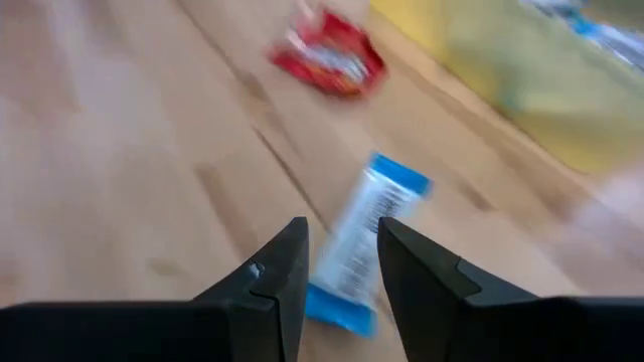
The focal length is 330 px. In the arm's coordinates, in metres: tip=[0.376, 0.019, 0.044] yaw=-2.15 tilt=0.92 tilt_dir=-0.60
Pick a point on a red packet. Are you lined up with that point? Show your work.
Red packet: pixel (327, 54)
Spot straight below the gripper: (340, 273)
Error right in the picture ~ -0.004 m
Error up in the picture ~ 0.163 m
Picture right, in the arm's axes = (cos(yaw), sin(yaw)) = (cos(-2.15), sin(-2.15)) = (-0.547, -0.837)
Picture up, in the arm's axes = (-sin(yaw), cos(yaw)) = (0.837, -0.547)
Move = error right * picture right + error up * picture up = -0.004 * (-0.547, -0.837) + 0.163 * (0.837, -0.547) = (0.139, -0.086) m
Target = tip + move = (0.376, 0.019) + (0.139, -0.086) = (0.515, -0.067) m
Distance to move = sqrt(0.139**2 + (-0.086)**2) = 0.163 m
Lined up (within 0.02 m)? 0.163 >= 0.02, so no
